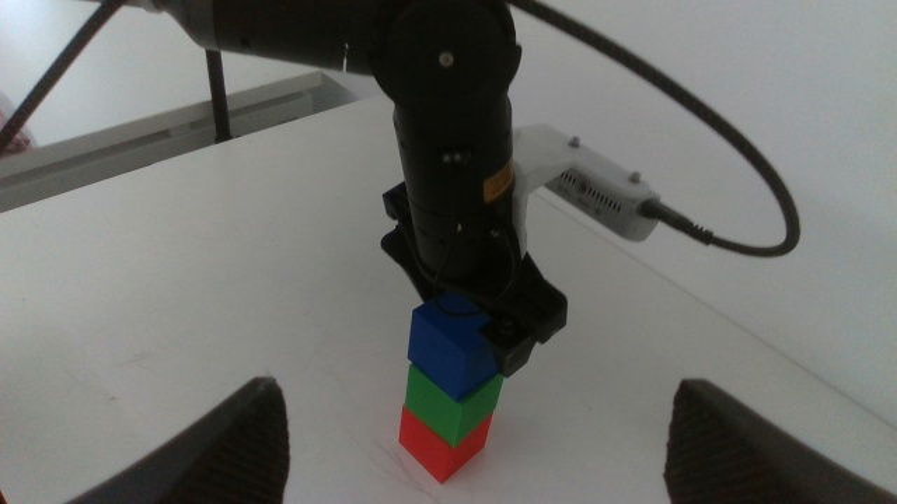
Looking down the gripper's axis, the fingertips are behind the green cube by 27.0 cm.
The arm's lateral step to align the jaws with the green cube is 0.7 cm to the left.
